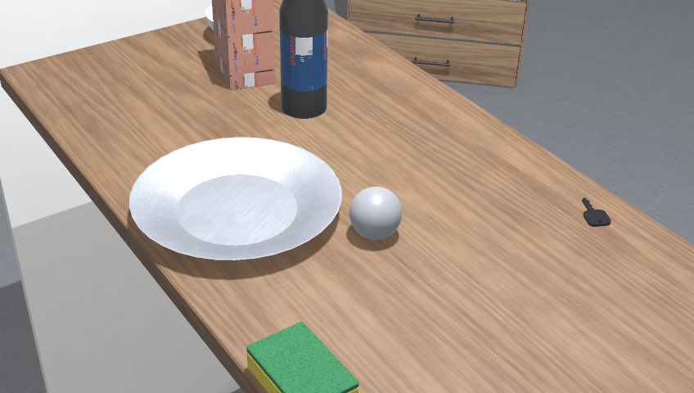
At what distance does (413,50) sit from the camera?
3.239 meters

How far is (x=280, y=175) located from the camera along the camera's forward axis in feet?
3.661

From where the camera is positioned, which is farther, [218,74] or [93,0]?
[93,0]

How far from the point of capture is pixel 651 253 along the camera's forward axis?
1.025 meters

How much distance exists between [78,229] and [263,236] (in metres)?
0.730

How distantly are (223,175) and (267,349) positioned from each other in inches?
12.47

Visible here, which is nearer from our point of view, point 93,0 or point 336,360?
point 336,360

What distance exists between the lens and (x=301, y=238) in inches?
39.33

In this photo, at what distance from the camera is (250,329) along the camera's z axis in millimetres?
915

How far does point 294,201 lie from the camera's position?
107.9cm

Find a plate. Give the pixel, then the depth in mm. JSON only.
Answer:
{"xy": [235, 198], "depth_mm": 1082}

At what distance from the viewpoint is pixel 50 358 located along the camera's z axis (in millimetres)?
1760

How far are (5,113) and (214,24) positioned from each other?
383 mm

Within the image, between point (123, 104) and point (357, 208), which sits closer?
point (357, 208)

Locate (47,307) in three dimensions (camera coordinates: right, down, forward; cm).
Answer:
(-53.1, 19.7, 169.9)

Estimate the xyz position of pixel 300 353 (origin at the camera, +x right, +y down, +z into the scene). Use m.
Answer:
(-0.041, 0.140, 0.852)

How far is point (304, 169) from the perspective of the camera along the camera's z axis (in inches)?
43.77

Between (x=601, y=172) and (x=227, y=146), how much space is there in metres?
1.938
